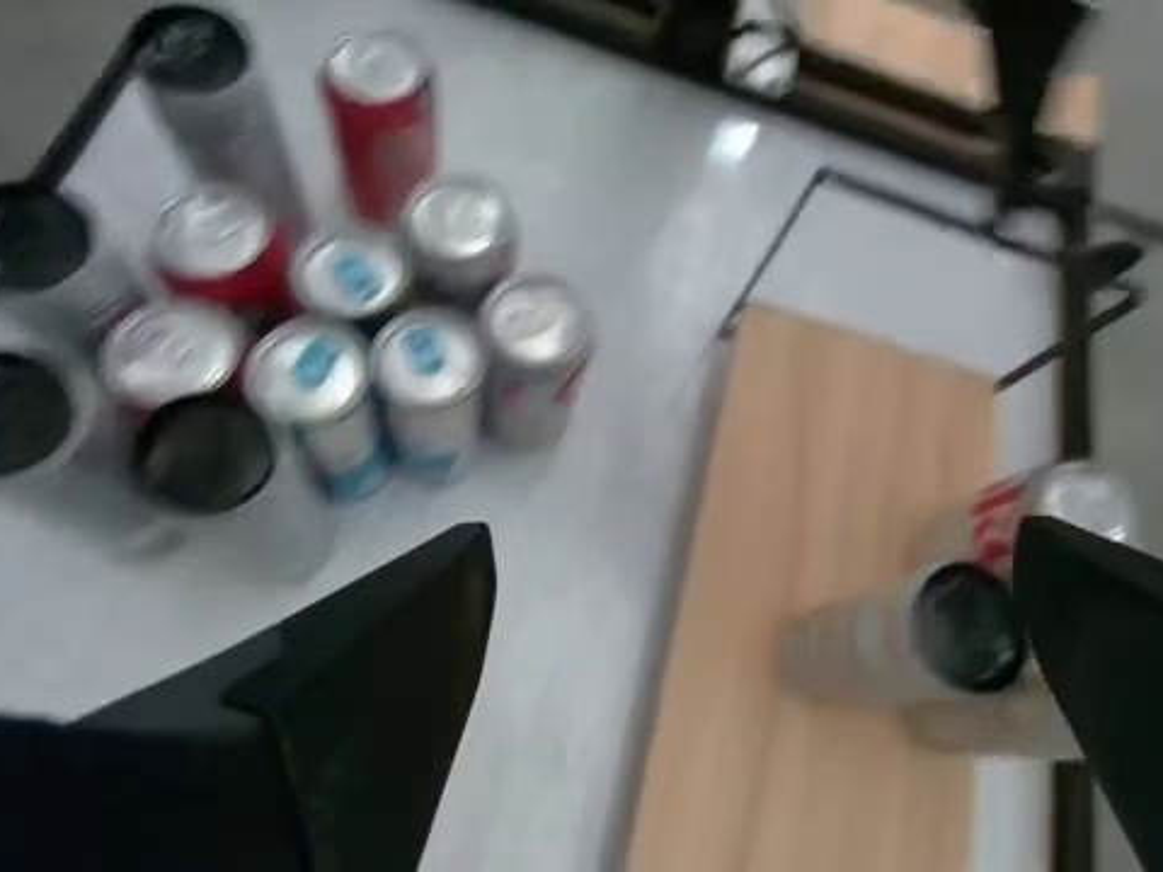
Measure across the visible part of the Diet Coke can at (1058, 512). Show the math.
Physical span ~ 11.2 cm
Endpoints: (931, 553), (1128, 491)
Span in the image = sqrt((1128 - 931)**2 + (553 - 491)**2) = 207 px
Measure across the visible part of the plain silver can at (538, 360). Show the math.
Physical span ~ 5.1 cm
Endpoints: (493, 364), (589, 357)
Span in the image = sqrt((589 - 493)**2 + (364 - 357)**2) = 96 px
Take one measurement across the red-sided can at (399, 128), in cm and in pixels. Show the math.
Physical span ~ 5.5 cm
Endpoints: (335, 131), (434, 127)
Span in the image = sqrt((434 - 335)**2 + (131 - 127)**2) = 99 px
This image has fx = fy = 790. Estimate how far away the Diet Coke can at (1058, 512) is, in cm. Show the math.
Distance = focal length * physical span / span in the image = 790 * 11.2 / 207 = 42.7 cm
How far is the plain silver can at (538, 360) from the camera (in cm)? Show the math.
Distance = focal length * physical span / span in the image = 790 * 5.1 / 96 = 42.0 cm
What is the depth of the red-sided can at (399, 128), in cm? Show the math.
Distance = focal length * physical span / span in the image = 790 * 5.5 / 99 = 43.9 cm
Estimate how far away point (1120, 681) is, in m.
0.085
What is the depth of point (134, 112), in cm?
52.6
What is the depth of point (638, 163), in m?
0.619
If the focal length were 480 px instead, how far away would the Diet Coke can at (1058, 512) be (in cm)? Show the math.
Distance = focal length * physical span / span in the image = 480 * 11.2 / 207 = 26.0 cm
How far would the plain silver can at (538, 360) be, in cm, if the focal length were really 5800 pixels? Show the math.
Distance = focal length * physical span / span in the image = 5800 * 5.1 / 96 = 308.1 cm
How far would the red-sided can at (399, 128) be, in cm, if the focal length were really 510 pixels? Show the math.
Distance = focal length * physical span / span in the image = 510 * 5.5 / 99 = 28.3 cm
